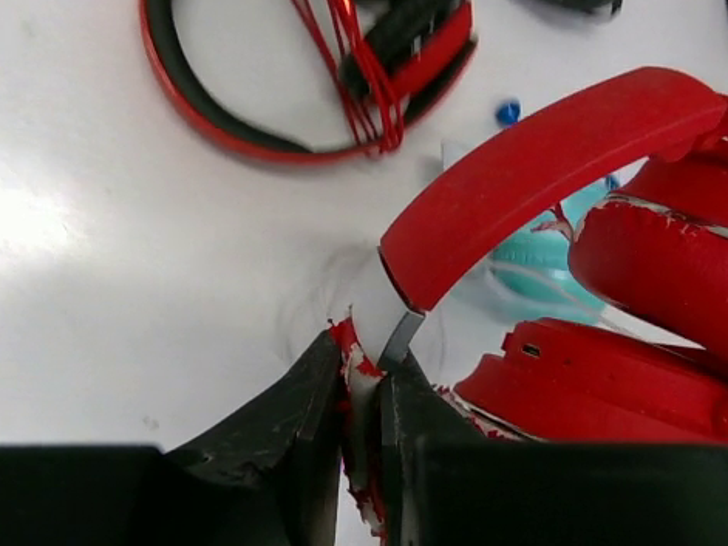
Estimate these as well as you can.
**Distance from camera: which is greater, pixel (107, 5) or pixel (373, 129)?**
pixel (373, 129)

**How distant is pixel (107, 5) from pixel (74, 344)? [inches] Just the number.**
7.0

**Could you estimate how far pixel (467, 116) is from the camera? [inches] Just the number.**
17.1

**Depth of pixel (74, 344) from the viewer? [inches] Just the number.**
12.5

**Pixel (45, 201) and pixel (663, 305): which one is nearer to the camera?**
pixel (663, 305)

